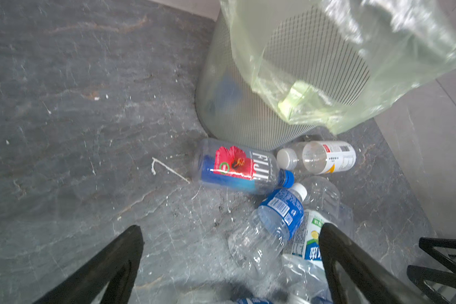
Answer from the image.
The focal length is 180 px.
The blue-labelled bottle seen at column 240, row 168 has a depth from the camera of 10.7in.
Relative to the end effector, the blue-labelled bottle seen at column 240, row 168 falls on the right.
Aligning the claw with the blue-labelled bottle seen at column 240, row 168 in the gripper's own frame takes 0.5in right and 3.0in down.
